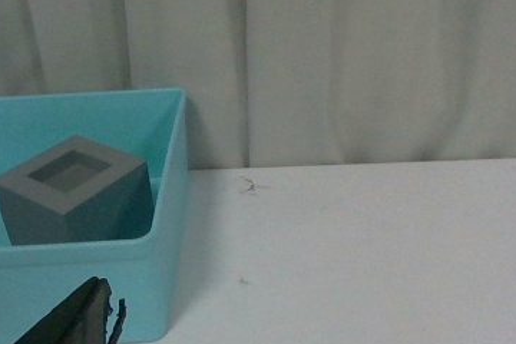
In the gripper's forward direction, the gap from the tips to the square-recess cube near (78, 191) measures 295 millimeters.
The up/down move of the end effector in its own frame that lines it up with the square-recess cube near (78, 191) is 178 millimeters down.
